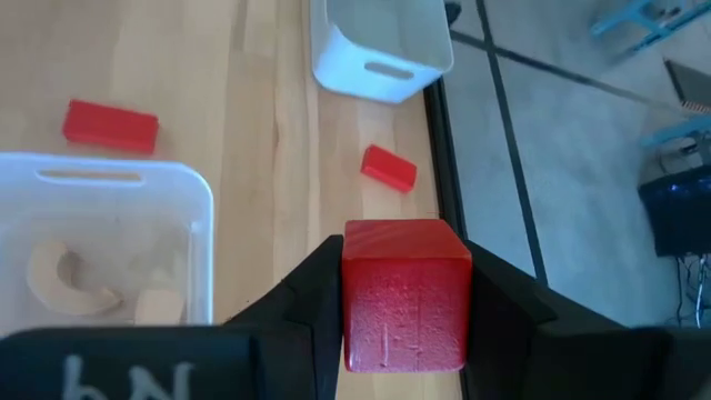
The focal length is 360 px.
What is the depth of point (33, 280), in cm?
22.1
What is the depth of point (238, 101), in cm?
35.1
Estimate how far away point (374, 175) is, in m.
0.389
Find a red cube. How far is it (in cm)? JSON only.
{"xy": [402, 293], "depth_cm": 8.6}
